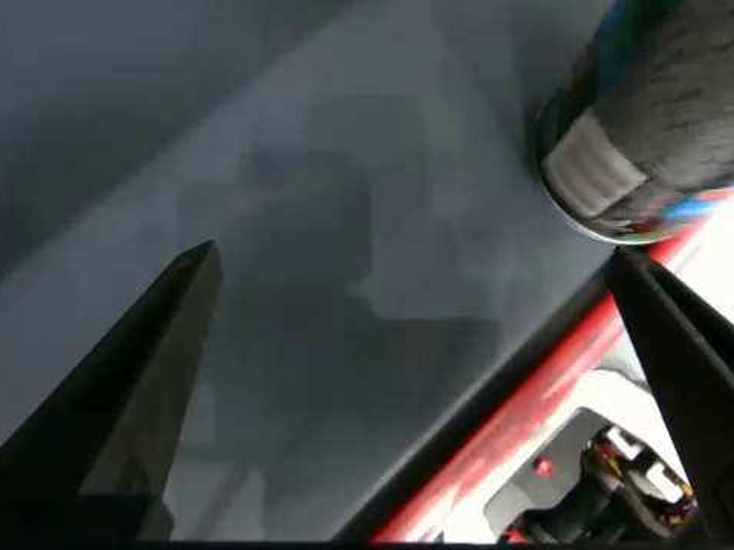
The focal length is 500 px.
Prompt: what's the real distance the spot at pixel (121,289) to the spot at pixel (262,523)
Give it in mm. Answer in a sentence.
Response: A straight line from the spot at pixel (121,289) to the spot at pixel (262,523) would be 90 millimeters long.

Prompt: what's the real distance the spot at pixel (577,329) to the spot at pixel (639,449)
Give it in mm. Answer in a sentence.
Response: A straight line from the spot at pixel (577,329) to the spot at pixel (639,449) would be 926 millimeters long.

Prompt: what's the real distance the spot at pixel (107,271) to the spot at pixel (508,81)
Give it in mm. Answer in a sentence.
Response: A straight line from the spot at pixel (107,271) to the spot at pixel (508,81) would be 160 millimeters long.

